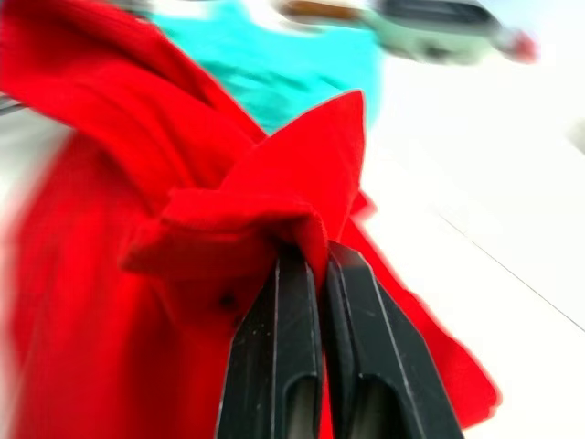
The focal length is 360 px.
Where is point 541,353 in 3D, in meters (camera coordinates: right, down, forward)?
(0.141, 0.077, 0.199)

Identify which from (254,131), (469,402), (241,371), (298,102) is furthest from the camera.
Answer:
(298,102)

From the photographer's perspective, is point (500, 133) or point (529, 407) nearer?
point (529, 407)

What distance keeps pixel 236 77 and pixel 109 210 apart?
20.6 centimetres

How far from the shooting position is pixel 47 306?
0.182 metres

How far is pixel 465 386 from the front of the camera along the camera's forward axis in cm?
17.8

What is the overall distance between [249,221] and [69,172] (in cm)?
22.3

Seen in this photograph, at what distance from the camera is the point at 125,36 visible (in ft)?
0.731

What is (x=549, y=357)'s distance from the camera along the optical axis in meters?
0.197

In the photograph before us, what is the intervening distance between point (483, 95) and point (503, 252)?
0.281 meters

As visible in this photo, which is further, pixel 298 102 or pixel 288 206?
pixel 298 102

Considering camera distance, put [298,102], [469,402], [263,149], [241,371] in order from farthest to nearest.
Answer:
[298,102]
[469,402]
[263,149]
[241,371]

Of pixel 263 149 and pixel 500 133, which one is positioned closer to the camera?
pixel 263 149

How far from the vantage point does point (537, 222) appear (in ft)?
0.913

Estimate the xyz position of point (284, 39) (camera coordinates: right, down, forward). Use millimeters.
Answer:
(-10, -245, 493)

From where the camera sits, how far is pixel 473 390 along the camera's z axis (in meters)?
0.178

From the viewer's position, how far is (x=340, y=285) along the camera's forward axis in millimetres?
69

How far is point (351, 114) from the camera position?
0.450 feet

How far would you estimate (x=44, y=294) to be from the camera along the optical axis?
189 millimetres

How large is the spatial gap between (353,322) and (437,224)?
234mm

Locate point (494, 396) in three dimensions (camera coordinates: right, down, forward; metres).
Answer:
(0.104, 0.092, 0.180)

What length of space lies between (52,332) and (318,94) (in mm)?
295

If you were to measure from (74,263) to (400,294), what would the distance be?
191 millimetres
